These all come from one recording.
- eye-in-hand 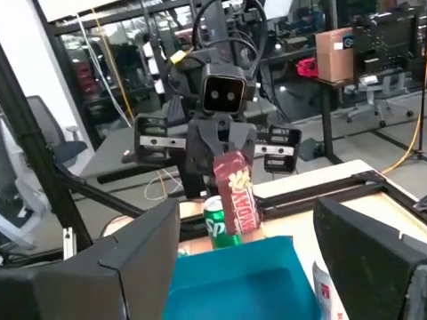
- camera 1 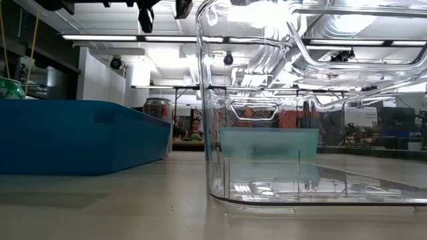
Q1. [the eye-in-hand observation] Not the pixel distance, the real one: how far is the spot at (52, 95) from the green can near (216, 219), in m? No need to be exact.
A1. 3.5 m

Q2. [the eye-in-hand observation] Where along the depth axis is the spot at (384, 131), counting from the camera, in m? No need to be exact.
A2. 3.0 m

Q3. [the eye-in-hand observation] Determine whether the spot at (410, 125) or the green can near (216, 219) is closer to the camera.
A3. the green can near (216, 219)

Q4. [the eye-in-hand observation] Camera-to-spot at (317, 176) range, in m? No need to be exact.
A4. 0.8 m

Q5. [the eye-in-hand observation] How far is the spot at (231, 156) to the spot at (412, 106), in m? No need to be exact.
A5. 3.9 m

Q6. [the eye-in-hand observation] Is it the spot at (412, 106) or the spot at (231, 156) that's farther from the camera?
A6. the spot at (412, 106)

